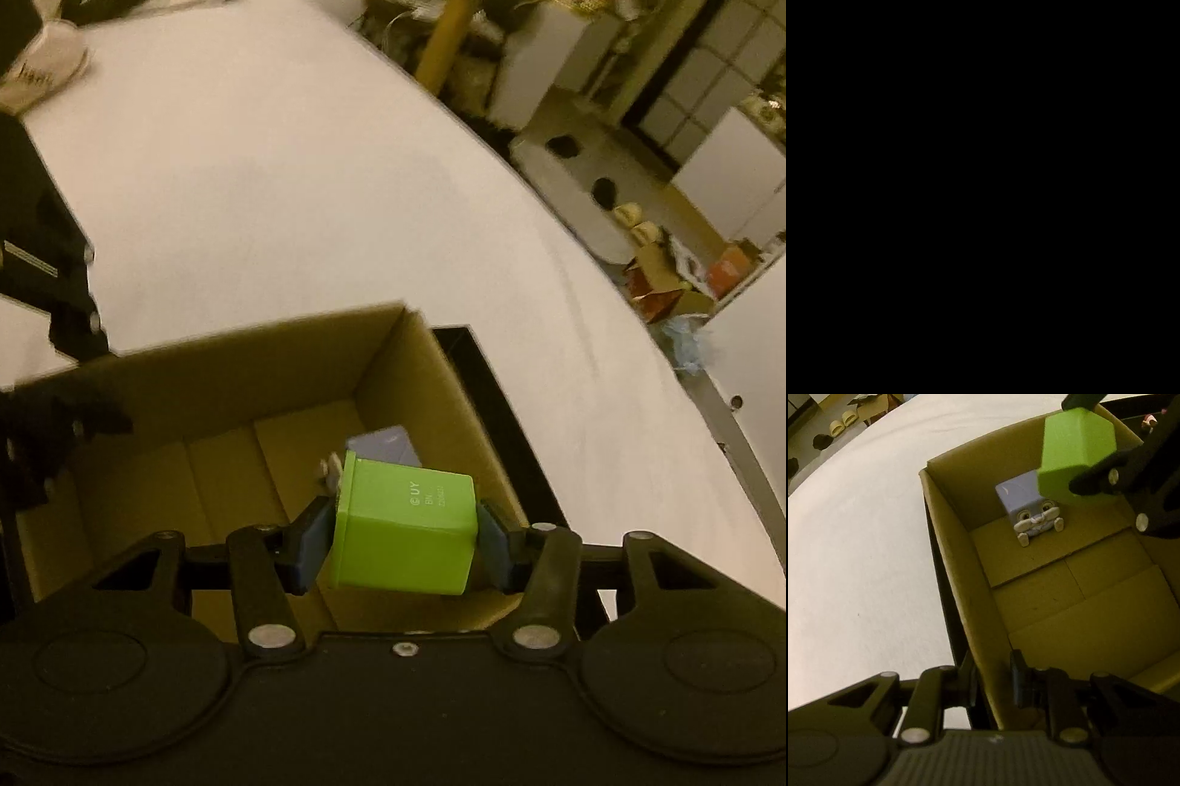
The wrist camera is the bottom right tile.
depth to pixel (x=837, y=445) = 118 cm
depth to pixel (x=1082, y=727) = 6 cm
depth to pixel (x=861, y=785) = 4 cm
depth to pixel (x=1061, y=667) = 19 cm
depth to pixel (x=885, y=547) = 28 cm
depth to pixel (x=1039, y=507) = 19 cm
